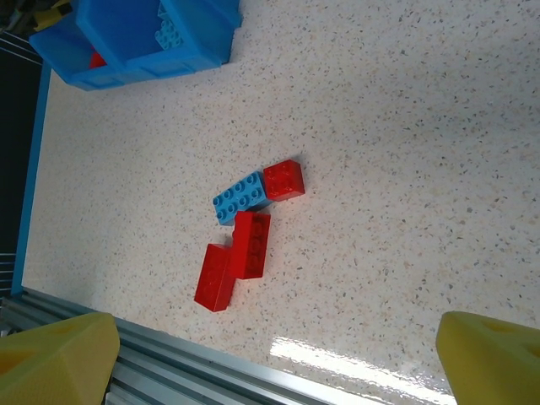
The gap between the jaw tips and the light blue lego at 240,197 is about 24.3 centimetres.
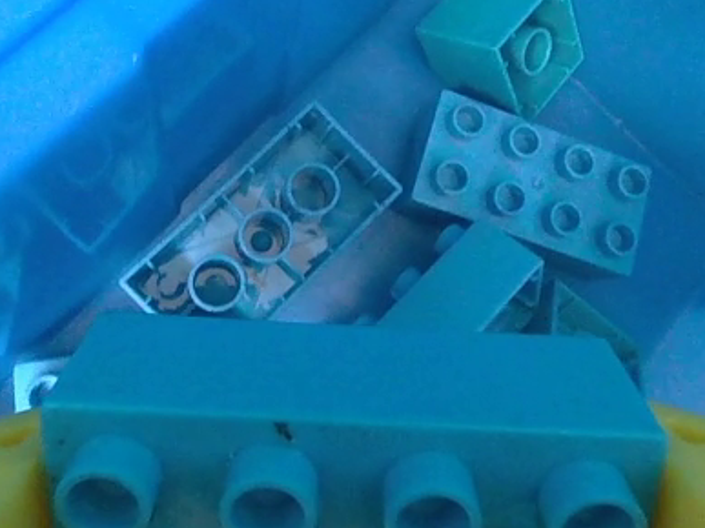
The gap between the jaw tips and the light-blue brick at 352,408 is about 2.4 centimetres.
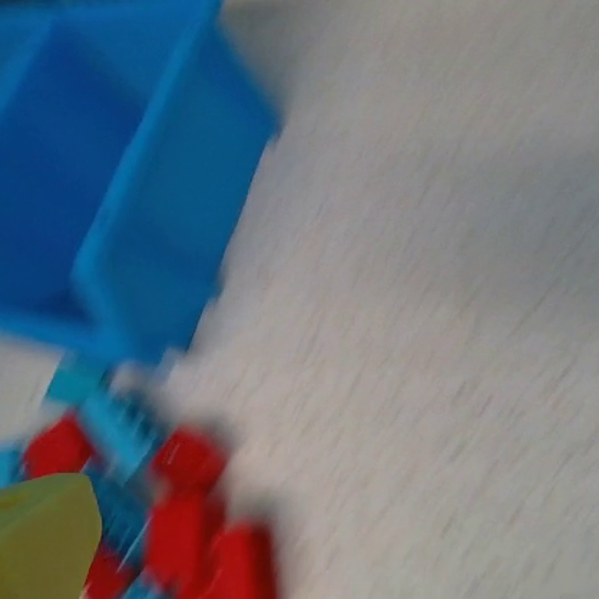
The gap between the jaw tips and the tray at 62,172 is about 42.8 centimetres.
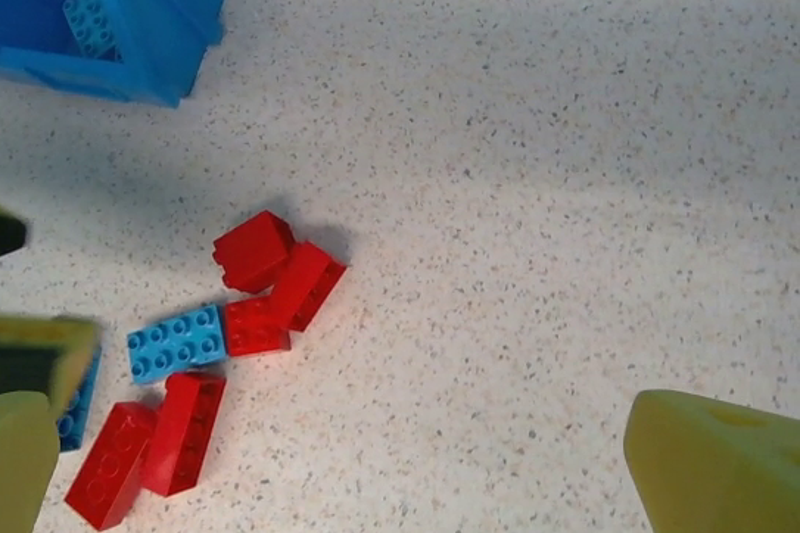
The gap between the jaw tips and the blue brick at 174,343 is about 27.1 centimetres.
